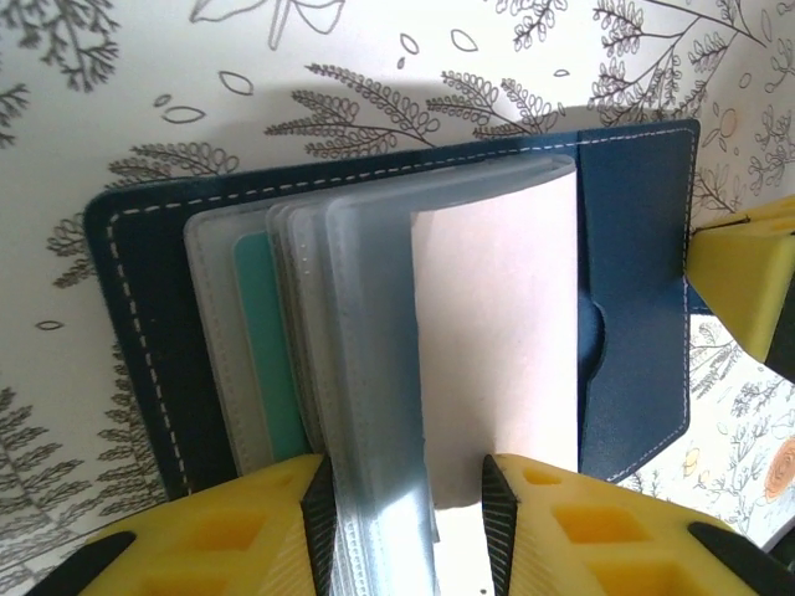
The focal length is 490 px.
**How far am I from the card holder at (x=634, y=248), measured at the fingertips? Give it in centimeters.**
roughly 8.6 cm

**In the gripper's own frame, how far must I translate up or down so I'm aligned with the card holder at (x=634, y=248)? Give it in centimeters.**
The gripper's vertical error to the card holder at (x=634, y=248), expressed in its own frame, is 2.7 cm up.

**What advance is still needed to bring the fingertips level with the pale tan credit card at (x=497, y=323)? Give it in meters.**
That'd be 0.009 m.

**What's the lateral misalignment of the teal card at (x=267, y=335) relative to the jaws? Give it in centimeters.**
That's 2.4 cm to the left.

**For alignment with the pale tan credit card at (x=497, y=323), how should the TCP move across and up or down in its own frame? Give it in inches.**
It's 0.6 in to the right and 1.1 in up.

